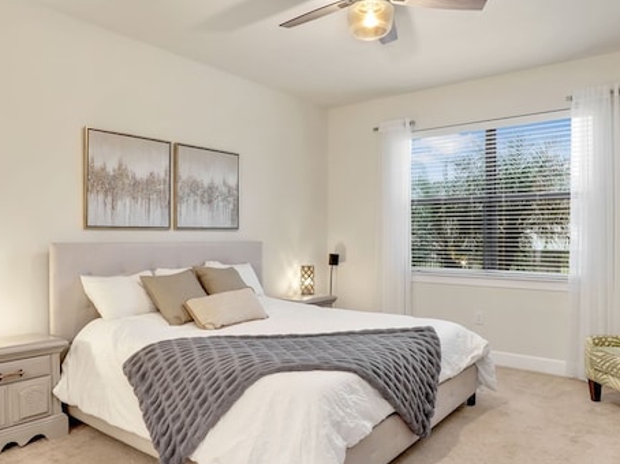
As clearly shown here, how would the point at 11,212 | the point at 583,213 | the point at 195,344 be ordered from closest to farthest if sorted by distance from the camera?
the point at 195,344, the point at 11,212, the point at 583,213

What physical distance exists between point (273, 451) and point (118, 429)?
3.95 ft

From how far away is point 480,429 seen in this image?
303cm

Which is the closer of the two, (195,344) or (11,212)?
(195,344)

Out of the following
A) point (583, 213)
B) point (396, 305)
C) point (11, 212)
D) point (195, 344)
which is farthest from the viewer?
point (396, 305)

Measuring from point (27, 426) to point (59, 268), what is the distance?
96 centimetres

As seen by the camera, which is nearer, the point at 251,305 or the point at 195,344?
the point at 195,344

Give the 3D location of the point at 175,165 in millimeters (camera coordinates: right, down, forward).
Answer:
(-1115, -545, 3927)

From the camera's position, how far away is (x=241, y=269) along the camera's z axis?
13.6ft

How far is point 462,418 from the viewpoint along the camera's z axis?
3201 mm

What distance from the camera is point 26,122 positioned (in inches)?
120

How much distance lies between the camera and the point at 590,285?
13.2 feet

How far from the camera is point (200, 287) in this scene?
3.42m

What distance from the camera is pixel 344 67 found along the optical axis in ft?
14.1

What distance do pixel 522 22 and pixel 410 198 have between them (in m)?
2.04

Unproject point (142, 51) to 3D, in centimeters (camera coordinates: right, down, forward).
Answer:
(-131, -141, 370)

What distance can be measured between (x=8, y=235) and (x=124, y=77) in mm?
1440

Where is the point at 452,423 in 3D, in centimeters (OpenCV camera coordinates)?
(91, 123, 311)

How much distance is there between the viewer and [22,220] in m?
3.01

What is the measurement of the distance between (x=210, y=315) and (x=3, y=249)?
4.46 ft

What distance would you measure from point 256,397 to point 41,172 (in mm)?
2206

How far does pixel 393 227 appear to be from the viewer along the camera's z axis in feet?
16.6

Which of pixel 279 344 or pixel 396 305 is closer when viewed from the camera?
pixel 279 344
